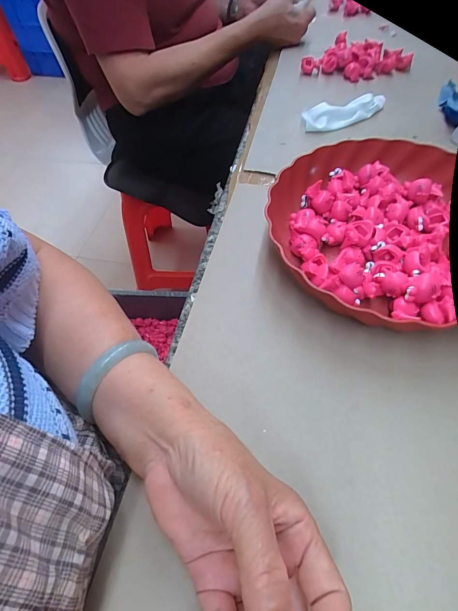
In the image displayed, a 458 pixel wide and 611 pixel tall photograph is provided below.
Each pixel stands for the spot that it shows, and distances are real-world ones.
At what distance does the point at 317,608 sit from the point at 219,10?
3.504ft

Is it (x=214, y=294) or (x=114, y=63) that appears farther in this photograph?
(x=114, y=63)

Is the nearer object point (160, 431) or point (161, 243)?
point (160, 431)

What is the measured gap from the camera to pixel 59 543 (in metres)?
0.16

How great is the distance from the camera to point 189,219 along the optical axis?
89.3 centimetres

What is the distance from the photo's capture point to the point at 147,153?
816 millimetres

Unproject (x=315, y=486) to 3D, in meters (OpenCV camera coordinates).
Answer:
(0.060, 0.125, 0.238)

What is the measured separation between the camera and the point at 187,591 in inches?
8.30

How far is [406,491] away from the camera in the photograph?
0.765 feet

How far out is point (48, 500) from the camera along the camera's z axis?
6.03 inches

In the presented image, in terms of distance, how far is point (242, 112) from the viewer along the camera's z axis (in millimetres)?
777

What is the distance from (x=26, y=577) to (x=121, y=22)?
70.1 cm

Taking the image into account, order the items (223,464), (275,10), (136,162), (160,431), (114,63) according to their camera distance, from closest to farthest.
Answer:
(223,464) → (160,431) → (114,63) → (275,10) → (136,162)

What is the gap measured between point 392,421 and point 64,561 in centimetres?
22.7

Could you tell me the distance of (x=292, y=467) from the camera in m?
0.25

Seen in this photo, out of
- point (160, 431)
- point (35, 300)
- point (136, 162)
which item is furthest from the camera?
point (136, 162)

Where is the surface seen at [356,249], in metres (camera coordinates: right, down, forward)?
(0.124, -0.055, 0.334)

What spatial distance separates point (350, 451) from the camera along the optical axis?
24.9 centimetres

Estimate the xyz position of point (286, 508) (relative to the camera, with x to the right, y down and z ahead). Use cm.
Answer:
(3.0, 10.7, 18.2)

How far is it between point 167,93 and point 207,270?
443 mm

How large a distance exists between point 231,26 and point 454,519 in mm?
783

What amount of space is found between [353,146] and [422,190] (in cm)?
9.6

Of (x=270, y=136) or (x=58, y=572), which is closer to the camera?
(x=58, y=572)
